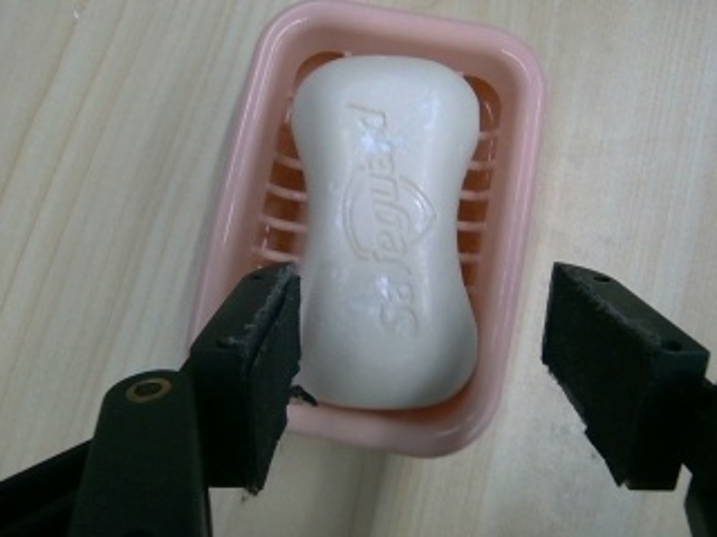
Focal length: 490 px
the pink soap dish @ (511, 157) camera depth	134 mm
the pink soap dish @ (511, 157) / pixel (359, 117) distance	46 mm
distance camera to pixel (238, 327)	74 mm
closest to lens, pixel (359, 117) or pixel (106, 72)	pixel (359, 117)
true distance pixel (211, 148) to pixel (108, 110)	40 mm
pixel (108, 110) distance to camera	175 mm
